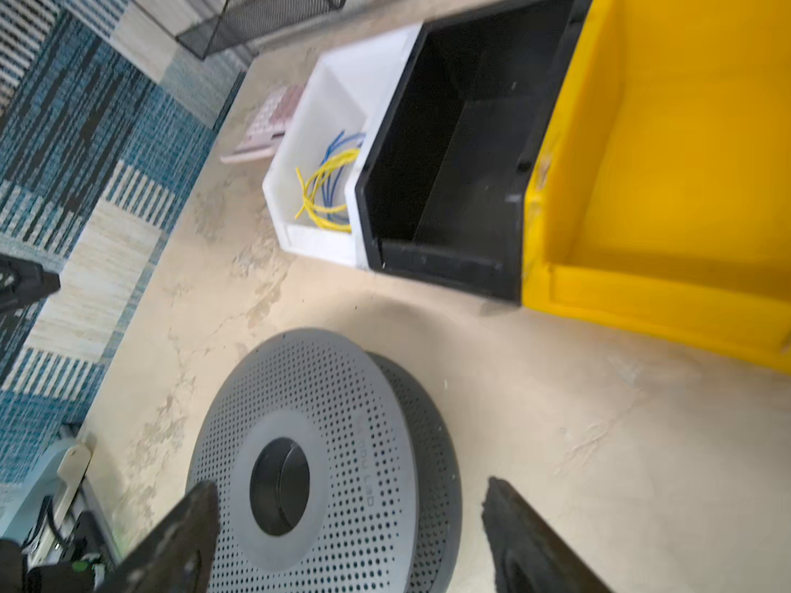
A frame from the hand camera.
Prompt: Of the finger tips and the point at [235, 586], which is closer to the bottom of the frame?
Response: The point at [235, 586].

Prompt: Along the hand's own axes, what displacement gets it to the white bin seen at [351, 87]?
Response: 0.2 inches to the right, then 3.9 inches up, then 14.3 inches forward.

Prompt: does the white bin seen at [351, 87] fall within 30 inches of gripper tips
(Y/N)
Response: Y.

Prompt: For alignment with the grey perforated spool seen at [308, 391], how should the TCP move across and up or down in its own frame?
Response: 1.0 inches to the left, then 3.0 inches down.

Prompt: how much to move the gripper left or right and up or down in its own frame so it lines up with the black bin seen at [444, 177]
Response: 3.4 inches to the right, then 1.3 inches up.

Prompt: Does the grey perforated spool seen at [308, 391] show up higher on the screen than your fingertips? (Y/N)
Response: Y.

